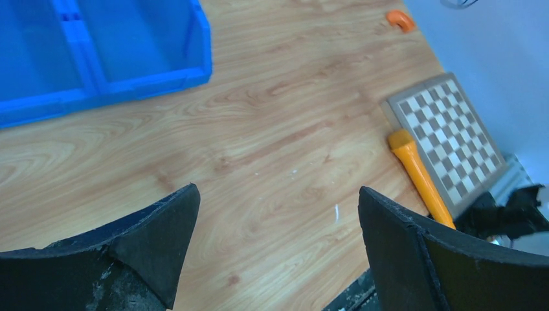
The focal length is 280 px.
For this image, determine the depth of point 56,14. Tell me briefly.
Depth: 11.8 in.
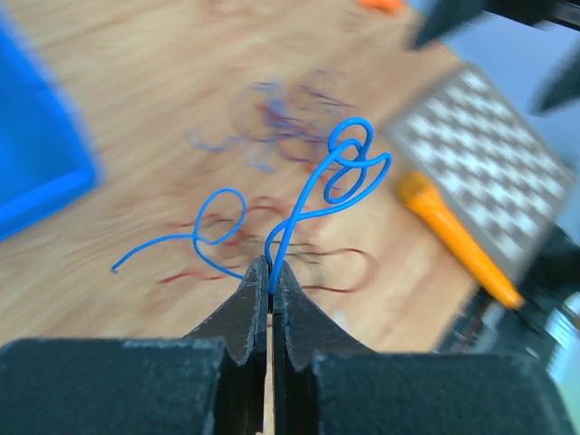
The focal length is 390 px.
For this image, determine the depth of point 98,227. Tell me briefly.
Depth: 15.9 in.
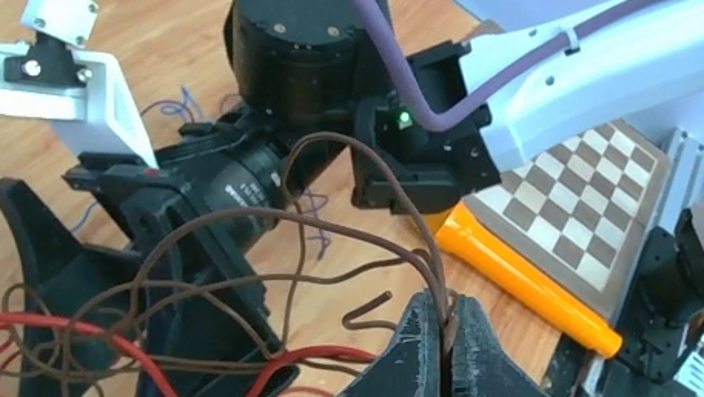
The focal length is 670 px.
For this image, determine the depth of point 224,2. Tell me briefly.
Depth: 28.0 in.
